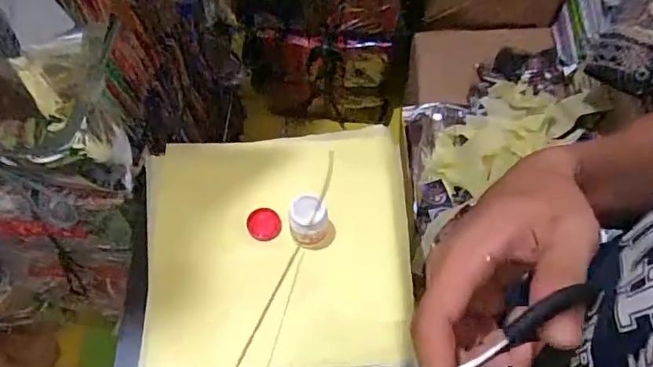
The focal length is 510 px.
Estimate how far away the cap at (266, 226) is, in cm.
80.9
